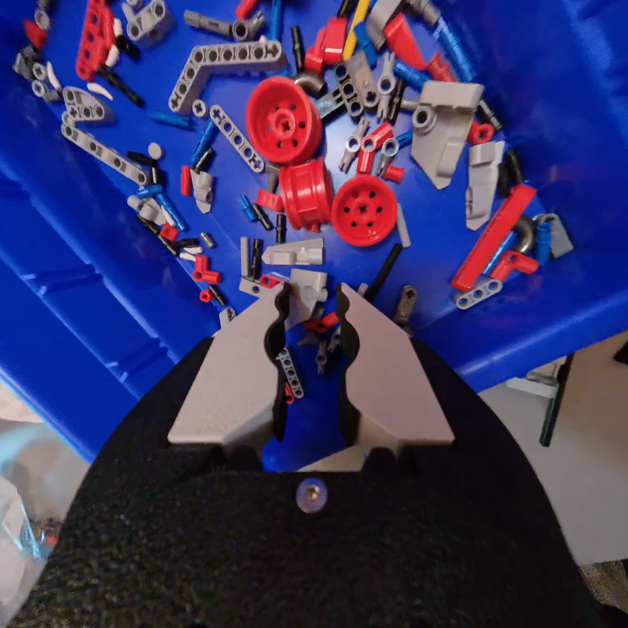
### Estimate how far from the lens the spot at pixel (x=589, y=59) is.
I'd estimate 77 millimeters.

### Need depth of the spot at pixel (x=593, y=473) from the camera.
Looks like 173 millimeters.

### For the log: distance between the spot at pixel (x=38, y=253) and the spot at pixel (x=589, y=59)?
Roughly 208 millimeters in a straight line.

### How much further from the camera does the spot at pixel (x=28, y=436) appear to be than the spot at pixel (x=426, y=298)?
118 millimeters farther.

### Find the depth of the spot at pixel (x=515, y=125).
113 millimeters, roughly.

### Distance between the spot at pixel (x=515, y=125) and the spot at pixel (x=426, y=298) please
Straight line: 86 millimeters.

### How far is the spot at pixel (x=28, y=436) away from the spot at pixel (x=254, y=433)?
About 361 millimeters, straight-line.

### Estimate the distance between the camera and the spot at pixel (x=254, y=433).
68 millimeters from the camera.

